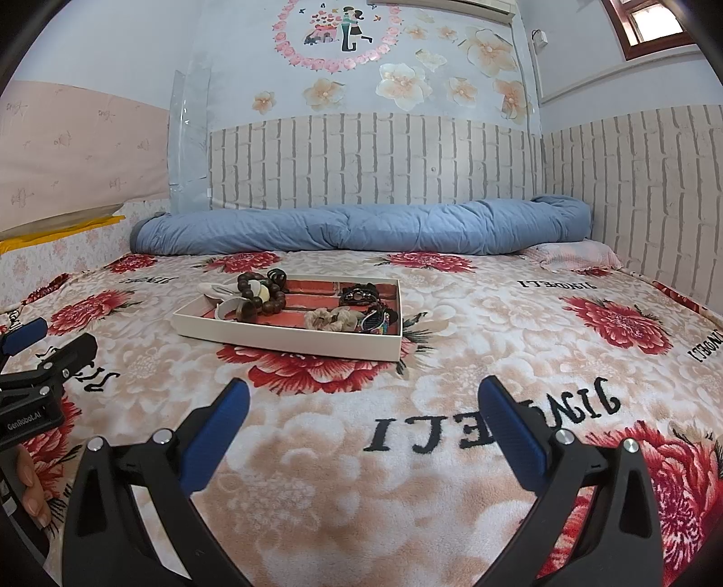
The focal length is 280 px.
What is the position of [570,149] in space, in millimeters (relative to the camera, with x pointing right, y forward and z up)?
(990, 911, 703)

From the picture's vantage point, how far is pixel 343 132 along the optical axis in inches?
46.74

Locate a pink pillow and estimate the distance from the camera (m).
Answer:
(579,255), 0.755 m

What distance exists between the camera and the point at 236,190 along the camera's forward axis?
1.284 meters

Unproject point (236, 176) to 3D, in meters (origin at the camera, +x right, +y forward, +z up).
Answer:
(-0.661, 1.258, 0.627)

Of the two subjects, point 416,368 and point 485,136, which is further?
point 485,136

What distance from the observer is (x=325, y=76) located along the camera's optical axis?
3.539 ft

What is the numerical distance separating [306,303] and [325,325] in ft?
0.356

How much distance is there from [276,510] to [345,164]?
1356 mm

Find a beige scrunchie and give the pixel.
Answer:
(328,318)

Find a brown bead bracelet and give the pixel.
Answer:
(260, 293)

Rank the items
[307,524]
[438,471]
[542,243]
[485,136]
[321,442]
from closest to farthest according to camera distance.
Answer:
[307,524]
[438,471]
[321,442]
[542,243]
[485,136]

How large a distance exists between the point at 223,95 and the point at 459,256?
1475 mm

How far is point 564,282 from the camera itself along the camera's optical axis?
628 mm

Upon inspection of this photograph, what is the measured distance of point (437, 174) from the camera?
1.248 metres

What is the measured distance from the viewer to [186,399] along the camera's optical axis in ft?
0.762

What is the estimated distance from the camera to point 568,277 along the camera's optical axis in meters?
0.669

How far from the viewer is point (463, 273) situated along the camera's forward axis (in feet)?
2.185

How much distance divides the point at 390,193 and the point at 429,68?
0.744m

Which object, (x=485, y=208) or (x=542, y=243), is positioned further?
(x=485, y=208)
